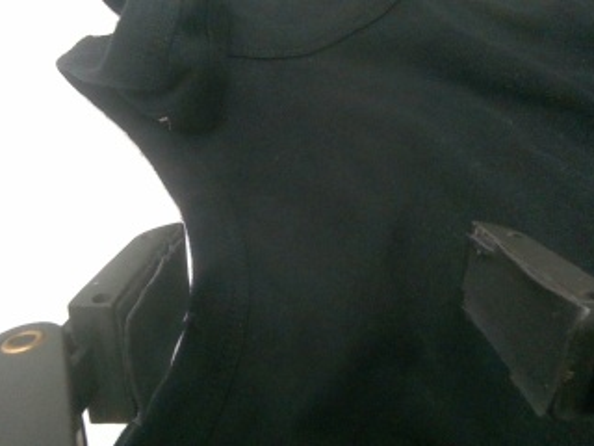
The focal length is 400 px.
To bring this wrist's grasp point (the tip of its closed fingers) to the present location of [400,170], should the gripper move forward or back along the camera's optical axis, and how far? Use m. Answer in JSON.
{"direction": "forward", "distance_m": 0.038}

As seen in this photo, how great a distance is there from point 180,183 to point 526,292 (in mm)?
108

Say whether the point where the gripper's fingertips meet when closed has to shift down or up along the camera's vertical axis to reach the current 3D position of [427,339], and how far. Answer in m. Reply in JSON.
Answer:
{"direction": "down", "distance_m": 0.027}

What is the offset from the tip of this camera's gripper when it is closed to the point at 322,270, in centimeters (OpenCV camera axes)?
(0.1, 0.7, 1.3)

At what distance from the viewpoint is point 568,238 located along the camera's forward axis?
0.139 metres

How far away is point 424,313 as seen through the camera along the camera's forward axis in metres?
0.123

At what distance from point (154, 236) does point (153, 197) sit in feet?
0.193

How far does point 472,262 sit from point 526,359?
2.4 cm

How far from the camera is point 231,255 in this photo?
12.6 cm

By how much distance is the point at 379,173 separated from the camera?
0.151 m

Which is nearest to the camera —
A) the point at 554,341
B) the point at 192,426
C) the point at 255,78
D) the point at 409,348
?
the point at 554,341

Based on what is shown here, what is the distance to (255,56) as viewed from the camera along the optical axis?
176 mm

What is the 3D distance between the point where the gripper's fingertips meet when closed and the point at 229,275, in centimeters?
2.9

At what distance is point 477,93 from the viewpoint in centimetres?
17.6

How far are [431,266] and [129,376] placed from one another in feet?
0.316

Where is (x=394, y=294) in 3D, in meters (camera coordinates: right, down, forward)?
(0.030, 0.022, 0.125)

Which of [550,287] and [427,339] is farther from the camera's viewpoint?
[427,339]

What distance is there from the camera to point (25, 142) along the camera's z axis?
0.513ft

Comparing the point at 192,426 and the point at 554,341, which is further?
the point at 192,426

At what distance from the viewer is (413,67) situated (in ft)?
0.591

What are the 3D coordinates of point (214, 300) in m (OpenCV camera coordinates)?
(-0.024, 0.022, 0.115)

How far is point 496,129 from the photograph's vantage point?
168 millimetres

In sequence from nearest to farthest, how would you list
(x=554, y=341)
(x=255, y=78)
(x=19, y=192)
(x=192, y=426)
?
1. (x=554, y=341)
2. (x=192, y=426)
3. (x=19, y=192)
4. (x=255, y=78)

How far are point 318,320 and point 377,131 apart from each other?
0.273 ft

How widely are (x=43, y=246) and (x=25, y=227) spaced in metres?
0.011

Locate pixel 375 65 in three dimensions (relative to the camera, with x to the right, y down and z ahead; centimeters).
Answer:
(3.5, -7.0, 18.0)

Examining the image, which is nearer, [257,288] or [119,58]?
[257,288]
